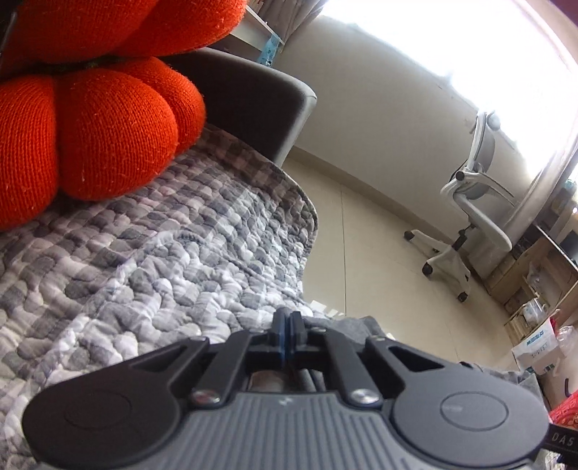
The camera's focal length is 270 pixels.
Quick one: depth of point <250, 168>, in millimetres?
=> 347
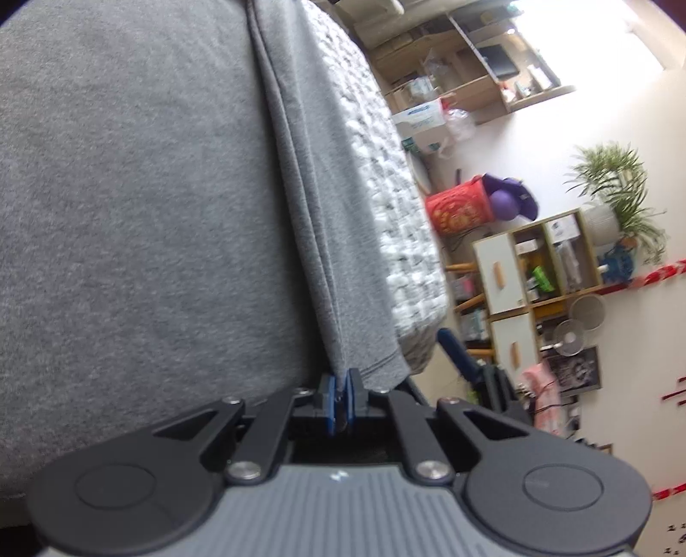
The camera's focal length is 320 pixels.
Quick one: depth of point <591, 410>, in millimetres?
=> 1304
